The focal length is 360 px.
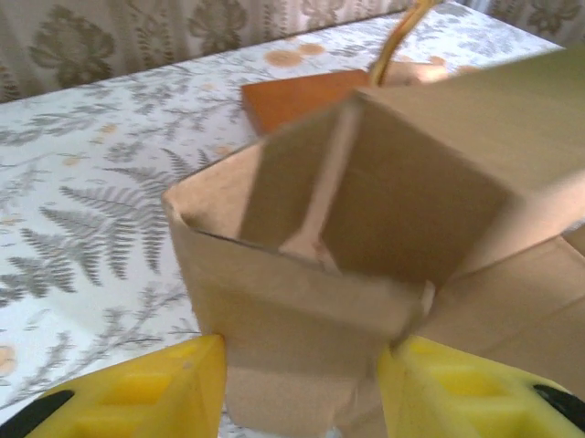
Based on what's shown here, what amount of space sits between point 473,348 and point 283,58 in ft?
1.068

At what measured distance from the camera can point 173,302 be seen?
0.620ft

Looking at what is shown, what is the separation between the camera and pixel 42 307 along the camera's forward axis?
182mm

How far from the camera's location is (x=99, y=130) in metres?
0.280

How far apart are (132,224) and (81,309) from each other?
0.191ft

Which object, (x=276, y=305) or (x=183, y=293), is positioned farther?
(x=183, y=293)

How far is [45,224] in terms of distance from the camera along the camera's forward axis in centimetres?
21.7

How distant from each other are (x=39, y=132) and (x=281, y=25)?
28.4cm

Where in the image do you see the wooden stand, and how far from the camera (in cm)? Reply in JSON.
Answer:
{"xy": [292, 96], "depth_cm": 29.7}

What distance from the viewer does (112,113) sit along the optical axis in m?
0.296

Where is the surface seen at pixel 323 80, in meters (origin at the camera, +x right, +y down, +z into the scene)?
(0.024, -0.124, 0.316)

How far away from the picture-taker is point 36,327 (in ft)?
0.576

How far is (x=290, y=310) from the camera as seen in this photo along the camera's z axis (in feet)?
0.269

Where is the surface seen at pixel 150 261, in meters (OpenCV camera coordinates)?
(-0.084, 0.024, 0.205)

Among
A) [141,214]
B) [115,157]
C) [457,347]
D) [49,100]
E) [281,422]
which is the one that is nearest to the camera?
[281,422]

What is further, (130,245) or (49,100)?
(49,100)

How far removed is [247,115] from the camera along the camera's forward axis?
0.996 feet

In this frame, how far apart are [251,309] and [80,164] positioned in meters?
0.231
